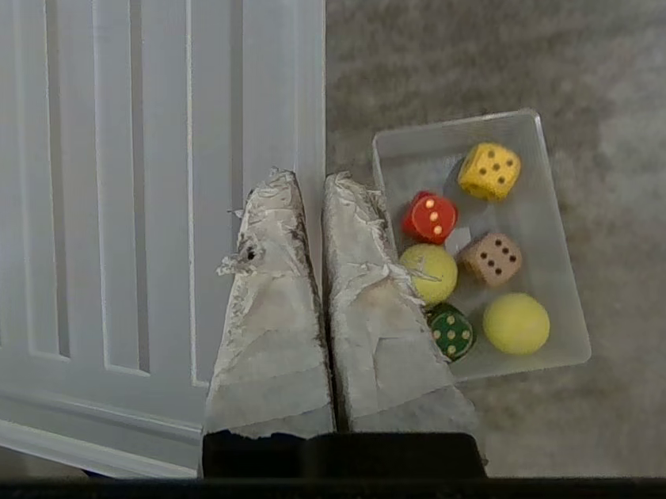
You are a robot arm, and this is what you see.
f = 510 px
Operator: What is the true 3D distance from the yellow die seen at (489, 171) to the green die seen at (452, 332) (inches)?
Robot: Roughly 7 in
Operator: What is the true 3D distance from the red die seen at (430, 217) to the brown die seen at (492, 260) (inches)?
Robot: Roughly 3 in
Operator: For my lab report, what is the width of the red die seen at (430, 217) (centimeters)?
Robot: Roughly 5 cm
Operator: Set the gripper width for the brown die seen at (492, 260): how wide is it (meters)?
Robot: Roughly 0.05 m
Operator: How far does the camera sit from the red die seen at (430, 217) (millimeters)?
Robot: Roughly 558 mm
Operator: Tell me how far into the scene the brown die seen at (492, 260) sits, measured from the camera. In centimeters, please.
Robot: Roughly 55 cm
